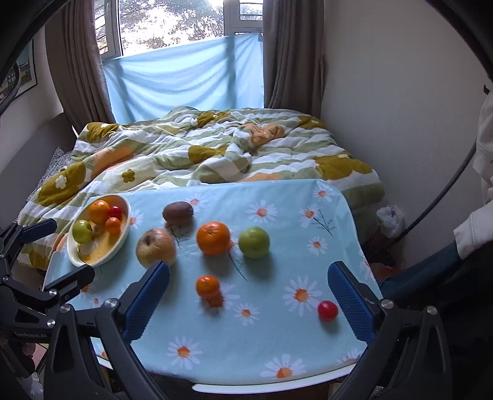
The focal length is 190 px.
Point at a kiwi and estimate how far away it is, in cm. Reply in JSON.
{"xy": [178, 211], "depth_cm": 34.6}
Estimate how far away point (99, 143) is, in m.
0.812
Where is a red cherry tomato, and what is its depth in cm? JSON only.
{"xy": [327, 311], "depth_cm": 22.9}
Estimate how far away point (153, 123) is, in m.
1.107
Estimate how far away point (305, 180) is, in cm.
44.8
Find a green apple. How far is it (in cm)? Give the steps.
Location: (254, 242)
Edge pixels: (238, 247), (270, 239)
Size in pixels = sqrt((270 - 238)^2 + (247 - 239)^2) = 33 px
Real size: about 5.1 cm
Depth = focal length * real size / size in pixels = 190 * 5.1 / 33 = 29.4 cm
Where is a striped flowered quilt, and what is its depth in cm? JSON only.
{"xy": [200, 154], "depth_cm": 78.4}
